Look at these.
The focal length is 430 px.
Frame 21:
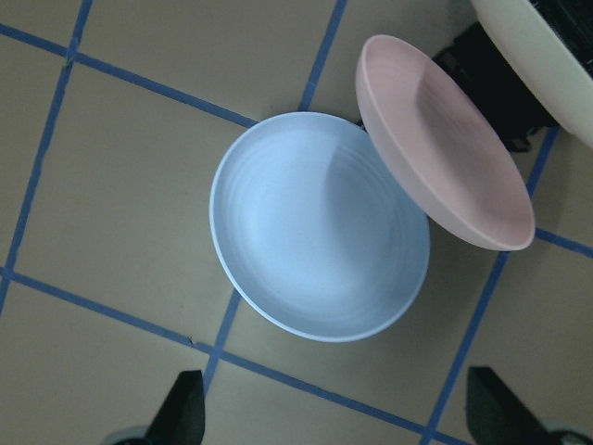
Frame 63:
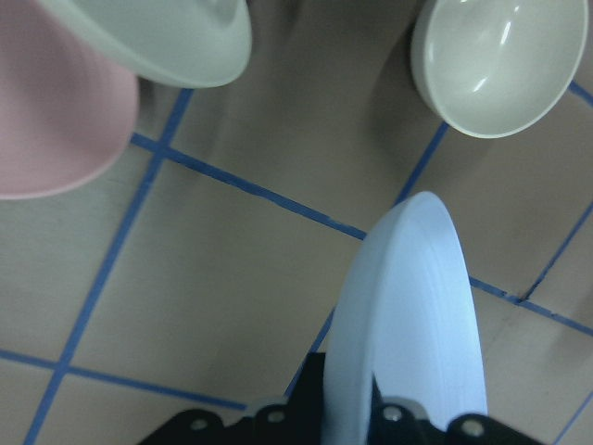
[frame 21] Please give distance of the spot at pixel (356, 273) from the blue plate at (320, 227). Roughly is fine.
About 55 mm, straight-line.
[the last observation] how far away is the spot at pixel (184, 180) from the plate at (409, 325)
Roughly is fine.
Looks like 235 mm.
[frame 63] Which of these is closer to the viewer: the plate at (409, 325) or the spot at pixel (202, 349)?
The plate at (409, 325) is closer.
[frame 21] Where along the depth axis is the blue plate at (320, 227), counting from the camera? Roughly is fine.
Roughly 410 mm from the viewpoint.
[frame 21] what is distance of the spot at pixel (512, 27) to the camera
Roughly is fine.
Close to 253 mm.
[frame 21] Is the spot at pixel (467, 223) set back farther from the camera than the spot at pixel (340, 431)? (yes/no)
No.
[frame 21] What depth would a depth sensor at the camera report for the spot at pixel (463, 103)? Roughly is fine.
I'd estimate 398 mm.
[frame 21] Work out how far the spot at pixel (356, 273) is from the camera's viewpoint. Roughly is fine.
Around 402 mm.
